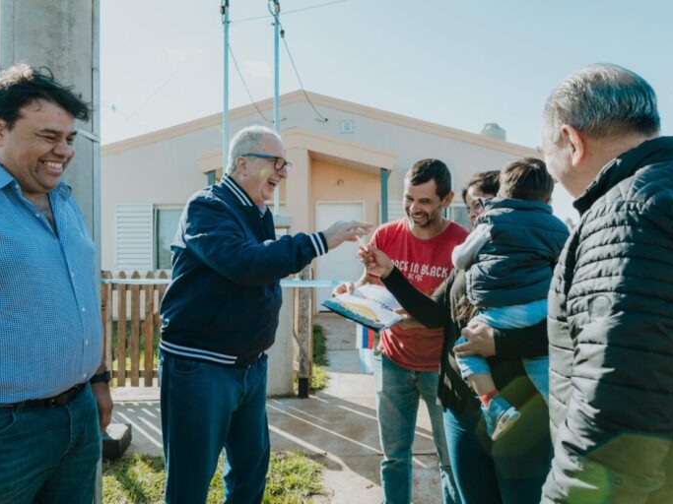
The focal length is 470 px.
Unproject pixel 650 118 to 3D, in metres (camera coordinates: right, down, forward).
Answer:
(0.79, -0.34, 1.16)

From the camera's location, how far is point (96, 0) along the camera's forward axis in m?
2.45

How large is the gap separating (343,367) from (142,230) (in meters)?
7.15

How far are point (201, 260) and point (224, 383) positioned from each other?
599mm

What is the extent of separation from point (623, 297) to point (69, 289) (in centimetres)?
186

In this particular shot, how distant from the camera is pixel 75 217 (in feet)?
6.98

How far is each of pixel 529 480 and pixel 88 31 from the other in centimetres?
292

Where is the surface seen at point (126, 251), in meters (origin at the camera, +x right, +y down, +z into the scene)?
(-5.19, -0.01, 11.62)

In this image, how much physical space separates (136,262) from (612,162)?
39.0ft

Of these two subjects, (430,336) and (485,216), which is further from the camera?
(430,336)

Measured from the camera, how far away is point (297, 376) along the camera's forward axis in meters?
5.59

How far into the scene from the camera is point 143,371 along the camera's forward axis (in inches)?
228

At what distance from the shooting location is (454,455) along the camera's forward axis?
212 centimetres

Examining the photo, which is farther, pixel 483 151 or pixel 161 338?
pixel 483 151

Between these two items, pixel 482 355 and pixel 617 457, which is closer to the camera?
pixel 617 457

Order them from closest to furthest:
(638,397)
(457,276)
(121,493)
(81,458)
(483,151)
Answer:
(638,397), (81,458), (457,276), (121,493), (483,151)

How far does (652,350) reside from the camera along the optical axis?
0.95 meters

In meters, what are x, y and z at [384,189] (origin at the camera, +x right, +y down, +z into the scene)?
(1.10, -1.43, 10.62)

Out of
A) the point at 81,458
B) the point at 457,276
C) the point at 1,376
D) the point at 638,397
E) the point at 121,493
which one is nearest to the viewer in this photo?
the point at 638,397

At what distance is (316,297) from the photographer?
11.6 meters

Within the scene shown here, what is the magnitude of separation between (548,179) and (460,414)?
1123mm

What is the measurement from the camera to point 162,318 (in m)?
2.36

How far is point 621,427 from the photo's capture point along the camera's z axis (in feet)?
3.18
